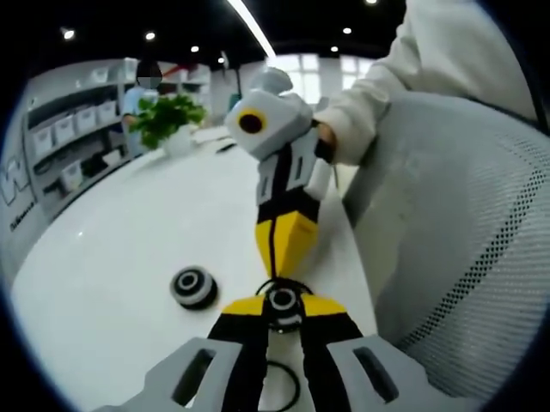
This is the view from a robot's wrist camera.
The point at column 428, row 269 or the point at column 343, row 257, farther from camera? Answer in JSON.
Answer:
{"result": "point at column 343, row 257"}
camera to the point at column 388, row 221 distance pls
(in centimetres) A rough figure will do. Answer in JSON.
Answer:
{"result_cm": 18}
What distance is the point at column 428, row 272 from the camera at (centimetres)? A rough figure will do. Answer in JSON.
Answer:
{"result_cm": 10}
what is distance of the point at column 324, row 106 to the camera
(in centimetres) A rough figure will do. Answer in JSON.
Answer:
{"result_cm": 92}
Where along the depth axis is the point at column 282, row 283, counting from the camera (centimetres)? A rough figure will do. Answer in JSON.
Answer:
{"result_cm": 13}
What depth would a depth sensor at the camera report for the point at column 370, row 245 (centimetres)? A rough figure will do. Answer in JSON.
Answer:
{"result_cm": 20}
